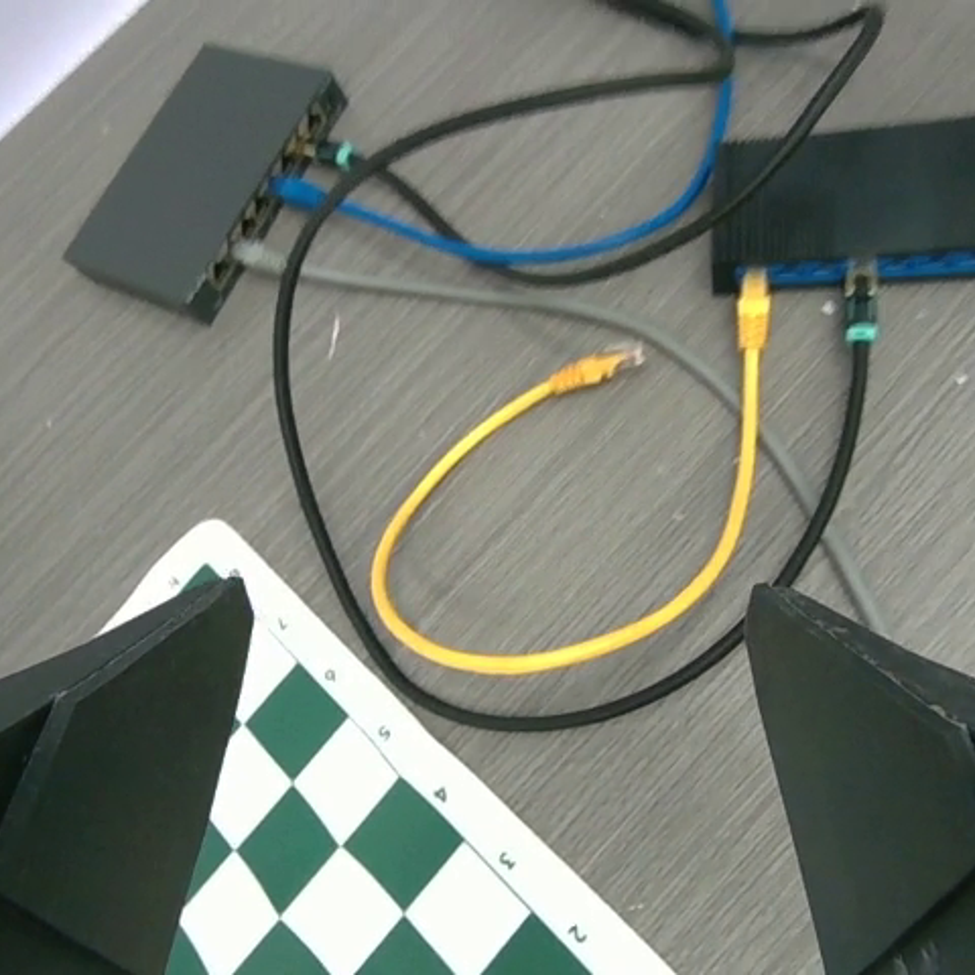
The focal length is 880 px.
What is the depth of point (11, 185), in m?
0.57
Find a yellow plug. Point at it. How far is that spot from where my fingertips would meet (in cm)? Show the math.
Where the fingertips would meet: at (493, 598), depth: about 14.9 cm
Yellow plug: at (754, 289), depth: about 37.7 cm
Ahead = object depth - fingertip depth = 37.7 - 14.9 = 22.8 cm
Right of the fingertips: about 10.7 cm
Down from the fingertips: about -10.5 cm
Distance = sqrt(ahead^2 + right^2 + down^2) = sqrt(22.8^2 + 10.7^2 + (-10.5)^2) = 27.3 cm
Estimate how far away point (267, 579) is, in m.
0.41
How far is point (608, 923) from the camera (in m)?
0.32
